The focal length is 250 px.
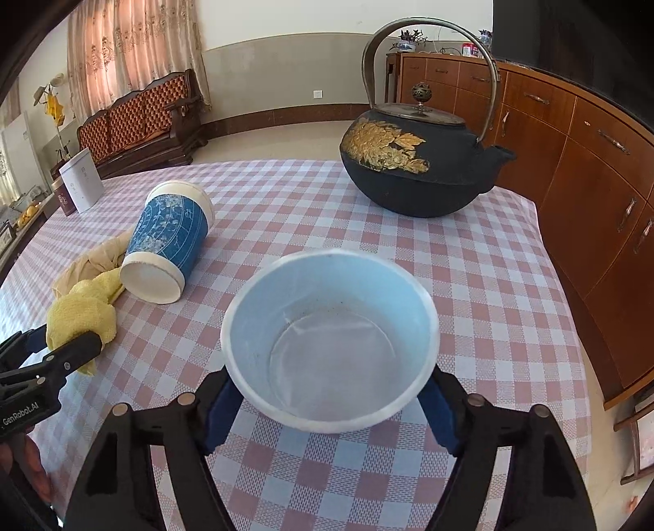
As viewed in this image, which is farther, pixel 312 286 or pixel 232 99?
pixel 232 99

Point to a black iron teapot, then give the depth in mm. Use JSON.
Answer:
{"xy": [408, 163], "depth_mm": 163}

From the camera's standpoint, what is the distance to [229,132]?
6.753 ft

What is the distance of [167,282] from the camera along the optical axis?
147 millimetres

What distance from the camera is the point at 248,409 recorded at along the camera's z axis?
11.7 cm

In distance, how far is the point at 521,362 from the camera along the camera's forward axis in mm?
122

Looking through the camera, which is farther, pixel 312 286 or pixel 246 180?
pixel 246 180

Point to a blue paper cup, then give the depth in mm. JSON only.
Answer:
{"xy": [169, 230], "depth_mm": 148}

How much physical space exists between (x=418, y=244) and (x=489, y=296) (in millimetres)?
72

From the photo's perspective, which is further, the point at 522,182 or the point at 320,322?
the point at 522,182

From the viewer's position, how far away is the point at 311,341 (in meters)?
0.139

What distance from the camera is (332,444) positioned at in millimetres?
105

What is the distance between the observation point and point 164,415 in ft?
0.198

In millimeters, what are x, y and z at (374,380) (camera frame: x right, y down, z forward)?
(24, 53, 126)

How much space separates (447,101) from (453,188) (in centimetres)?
145.6

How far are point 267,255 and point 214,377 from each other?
4.91 inches

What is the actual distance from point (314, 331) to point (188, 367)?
0.276ft

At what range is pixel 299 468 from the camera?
9.7 cm

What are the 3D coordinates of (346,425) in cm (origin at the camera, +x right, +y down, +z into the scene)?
(0.5, 4.4, 6.9)
